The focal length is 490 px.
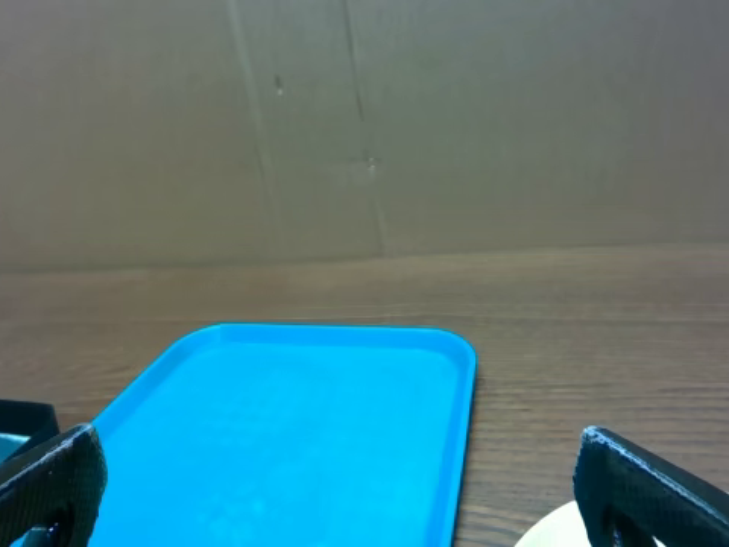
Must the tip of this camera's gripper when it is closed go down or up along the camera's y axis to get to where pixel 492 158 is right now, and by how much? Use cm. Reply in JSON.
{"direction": "up", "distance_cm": 16.5}

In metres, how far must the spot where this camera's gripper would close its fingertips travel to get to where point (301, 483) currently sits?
0.25

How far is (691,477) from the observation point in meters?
0.07

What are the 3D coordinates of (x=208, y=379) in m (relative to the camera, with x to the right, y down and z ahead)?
(-0.144, 0.098, 0.447)

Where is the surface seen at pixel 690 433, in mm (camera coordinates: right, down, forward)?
(202, 100, 316)

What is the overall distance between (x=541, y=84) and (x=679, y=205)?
0.644 ft

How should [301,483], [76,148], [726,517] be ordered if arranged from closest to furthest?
[726,517]
[301,483]
[76,148]

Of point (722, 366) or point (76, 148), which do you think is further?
point (76, 148)

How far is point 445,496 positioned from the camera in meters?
0.29

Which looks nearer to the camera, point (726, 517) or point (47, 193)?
point (726, 517)

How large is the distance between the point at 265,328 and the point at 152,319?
0.19 meters

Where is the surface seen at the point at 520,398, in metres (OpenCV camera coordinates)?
(0.113, 0.092, 0.367)

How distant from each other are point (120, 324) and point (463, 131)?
47.0cm

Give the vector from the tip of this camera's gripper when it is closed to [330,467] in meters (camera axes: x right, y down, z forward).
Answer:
(-0.018, 0.096, 0.236)

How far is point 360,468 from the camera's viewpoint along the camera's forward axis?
32.5cm

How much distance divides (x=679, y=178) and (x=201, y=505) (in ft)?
1.79

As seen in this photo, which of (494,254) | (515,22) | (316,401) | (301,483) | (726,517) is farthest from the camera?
(494,254)

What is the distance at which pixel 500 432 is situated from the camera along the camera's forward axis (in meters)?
0.34

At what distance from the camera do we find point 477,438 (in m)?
0.34

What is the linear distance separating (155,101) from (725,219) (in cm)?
69.2

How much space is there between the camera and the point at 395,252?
2.131 feet

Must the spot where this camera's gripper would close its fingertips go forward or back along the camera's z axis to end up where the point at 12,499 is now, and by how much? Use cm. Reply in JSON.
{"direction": "back", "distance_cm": 2.8}

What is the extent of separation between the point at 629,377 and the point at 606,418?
50 millimetres

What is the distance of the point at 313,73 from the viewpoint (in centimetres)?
57.8

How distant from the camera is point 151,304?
633 millimetres

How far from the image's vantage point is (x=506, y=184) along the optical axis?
57.5 cm

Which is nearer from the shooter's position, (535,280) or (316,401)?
(316,401)
